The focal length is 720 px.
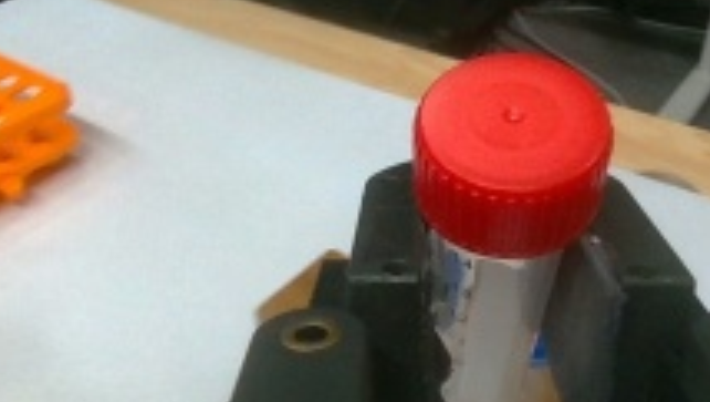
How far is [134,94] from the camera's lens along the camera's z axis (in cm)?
49.8

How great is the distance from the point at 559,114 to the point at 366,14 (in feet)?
5.43

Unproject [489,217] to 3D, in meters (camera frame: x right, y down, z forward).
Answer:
(0.014, 0.002, 0.075)

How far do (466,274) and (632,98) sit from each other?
1.67m

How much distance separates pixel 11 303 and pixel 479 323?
1.047ft

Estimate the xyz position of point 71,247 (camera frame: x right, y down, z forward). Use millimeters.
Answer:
(-144, 24, 381)

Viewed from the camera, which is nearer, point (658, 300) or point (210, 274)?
point (658, 300)

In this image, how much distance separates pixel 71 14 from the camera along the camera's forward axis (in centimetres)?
60.6

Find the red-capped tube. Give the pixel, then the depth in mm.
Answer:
[509,237], 76 mm

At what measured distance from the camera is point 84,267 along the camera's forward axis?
0.37 metres

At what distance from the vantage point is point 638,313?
71 millimetres

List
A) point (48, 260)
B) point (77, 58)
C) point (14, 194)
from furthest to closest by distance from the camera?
point (77, 58), point (14, 194), point (48, 260)

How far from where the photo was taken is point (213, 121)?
1.535 ft

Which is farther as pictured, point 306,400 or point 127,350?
point 127,350

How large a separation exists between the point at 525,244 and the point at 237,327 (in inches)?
10.52

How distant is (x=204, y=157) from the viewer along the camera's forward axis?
0.43m

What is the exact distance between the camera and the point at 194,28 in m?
0.62

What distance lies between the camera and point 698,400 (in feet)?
0.21
